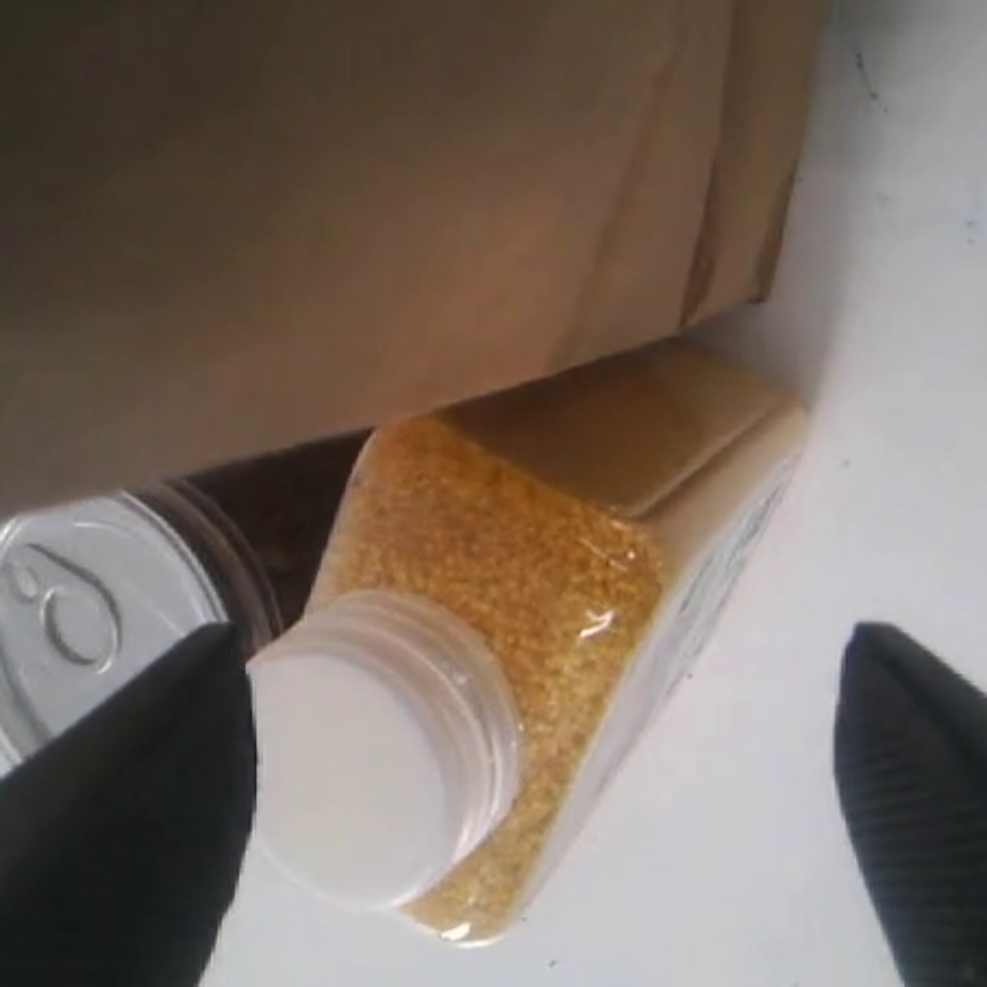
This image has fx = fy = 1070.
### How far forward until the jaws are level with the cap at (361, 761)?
16 mm

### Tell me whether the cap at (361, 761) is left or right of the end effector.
left

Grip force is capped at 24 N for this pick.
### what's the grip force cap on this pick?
The cap is 24 N.

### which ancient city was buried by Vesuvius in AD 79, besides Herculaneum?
Pompeii

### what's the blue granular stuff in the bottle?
it's golden-brown, not blue; can't tell what it is

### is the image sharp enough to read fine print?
No, it's soft and a bit blurry, so small text isn't legible.

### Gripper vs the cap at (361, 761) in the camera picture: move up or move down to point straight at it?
down

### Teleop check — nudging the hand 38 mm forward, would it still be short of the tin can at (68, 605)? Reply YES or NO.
YES

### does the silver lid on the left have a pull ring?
Yes, there's a pull ring on it.

